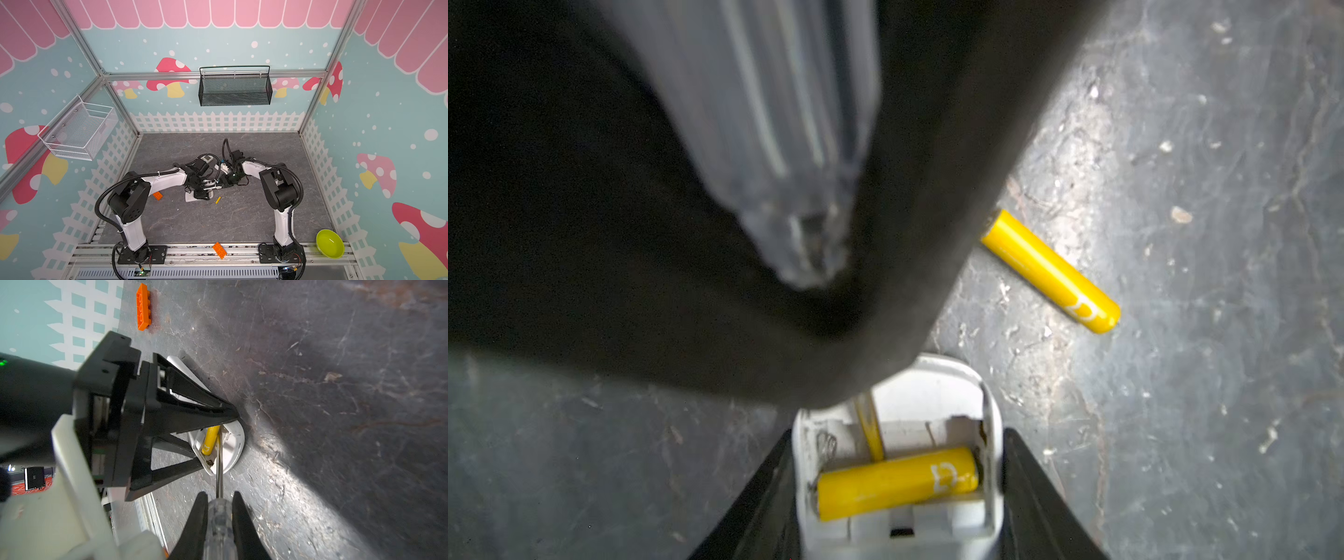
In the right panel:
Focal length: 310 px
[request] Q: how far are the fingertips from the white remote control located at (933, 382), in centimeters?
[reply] 2.8
